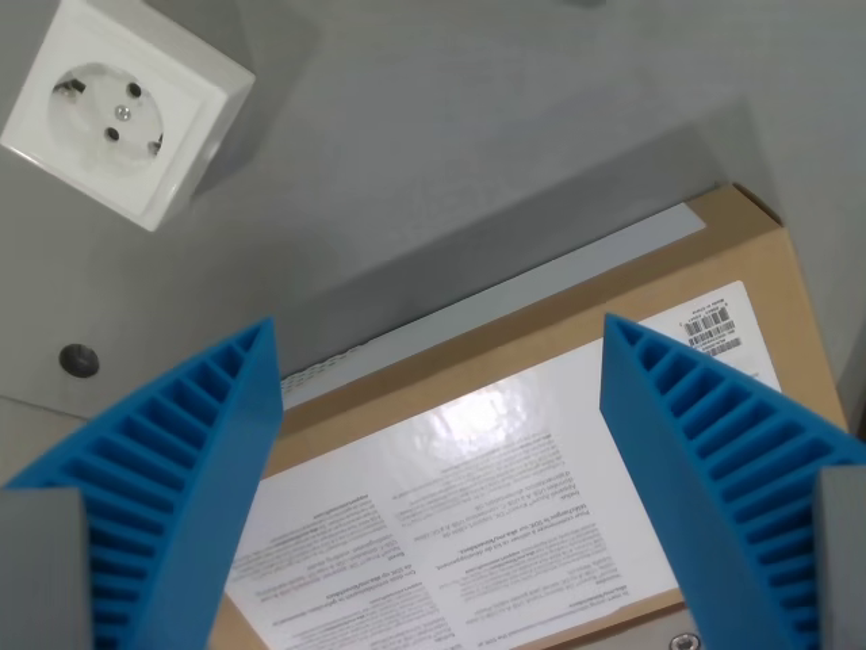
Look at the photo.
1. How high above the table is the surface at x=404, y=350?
about 2.9 centimeters
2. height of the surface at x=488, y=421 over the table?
about 6.2 centimeters
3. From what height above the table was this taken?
about 34.2 centimeters
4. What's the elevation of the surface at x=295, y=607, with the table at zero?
about 6.3 centimeters
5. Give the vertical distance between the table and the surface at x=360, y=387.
about 4.5 centimeters
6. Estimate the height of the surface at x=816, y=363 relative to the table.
about 6.3 centimeters
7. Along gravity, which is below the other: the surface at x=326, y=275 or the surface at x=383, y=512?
the surface at x=326, y=275
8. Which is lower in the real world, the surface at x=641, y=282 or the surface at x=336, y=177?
the surface at x=336, y=177
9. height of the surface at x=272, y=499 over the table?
about 6.2 centimeters
